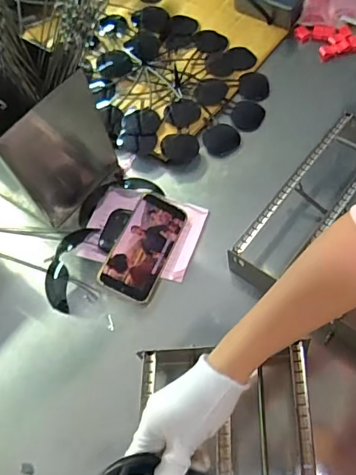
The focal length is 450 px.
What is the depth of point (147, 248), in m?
0.641
